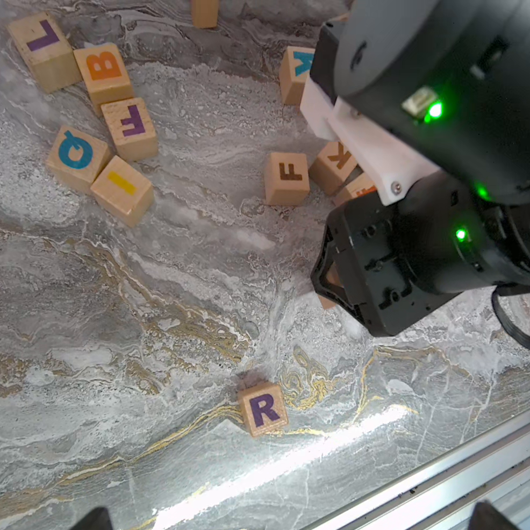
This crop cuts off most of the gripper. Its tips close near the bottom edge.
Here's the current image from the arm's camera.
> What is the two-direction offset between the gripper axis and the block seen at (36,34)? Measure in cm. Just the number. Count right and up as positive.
[-17.2, 13.7]
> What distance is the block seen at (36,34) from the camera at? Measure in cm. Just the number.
24.3
